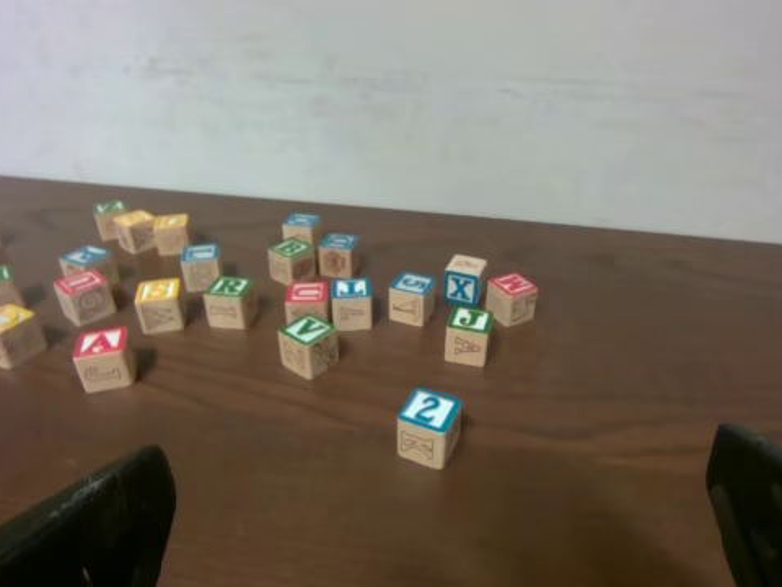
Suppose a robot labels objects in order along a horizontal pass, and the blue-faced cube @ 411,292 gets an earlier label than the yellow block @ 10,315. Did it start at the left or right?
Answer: Right
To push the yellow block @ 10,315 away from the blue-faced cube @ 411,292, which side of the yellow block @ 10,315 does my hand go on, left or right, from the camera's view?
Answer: Right
